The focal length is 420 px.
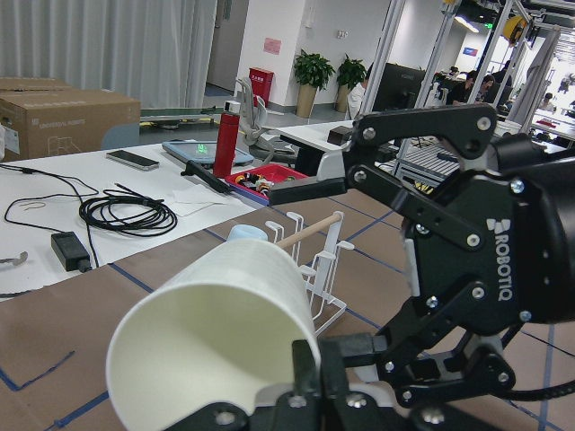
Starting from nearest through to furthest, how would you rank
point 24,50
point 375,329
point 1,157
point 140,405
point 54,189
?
1. point 140,405
2. point 375,329
3. point 54,189
4. point 1,157
5. point 24,50

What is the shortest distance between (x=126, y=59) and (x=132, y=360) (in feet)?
13.745

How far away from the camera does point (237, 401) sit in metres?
0.180

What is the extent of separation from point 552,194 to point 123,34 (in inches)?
164.38

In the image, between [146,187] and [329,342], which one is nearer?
[329,342]

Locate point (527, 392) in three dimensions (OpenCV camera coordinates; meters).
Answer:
(0.152, 0.112, 0.265)

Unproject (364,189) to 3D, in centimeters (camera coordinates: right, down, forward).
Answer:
(3.4, -1.3, 19.0)

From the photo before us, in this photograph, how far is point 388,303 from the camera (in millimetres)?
837

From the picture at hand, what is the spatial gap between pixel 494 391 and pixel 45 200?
111.1cm

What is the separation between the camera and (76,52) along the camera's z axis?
3.415 metres

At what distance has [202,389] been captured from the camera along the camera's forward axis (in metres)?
0.178

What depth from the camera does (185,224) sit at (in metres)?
1.097

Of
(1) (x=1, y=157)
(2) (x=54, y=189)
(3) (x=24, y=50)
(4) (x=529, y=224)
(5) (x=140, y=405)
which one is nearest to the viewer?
(5) (x=140, y=405)

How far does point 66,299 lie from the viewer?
0.640 m

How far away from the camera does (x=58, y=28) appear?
322.9 cm

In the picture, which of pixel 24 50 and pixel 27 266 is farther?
pixel 24 50

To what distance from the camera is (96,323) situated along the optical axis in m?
0.611

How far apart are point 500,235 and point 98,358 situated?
1.766ft

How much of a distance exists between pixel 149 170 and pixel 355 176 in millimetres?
1279

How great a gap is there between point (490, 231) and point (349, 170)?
70 mm

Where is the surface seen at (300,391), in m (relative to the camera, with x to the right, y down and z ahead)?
(0.003, 0.050, 0.120)

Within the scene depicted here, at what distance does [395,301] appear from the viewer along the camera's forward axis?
84.9 cm

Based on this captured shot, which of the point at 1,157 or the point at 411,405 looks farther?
the point at 1,157
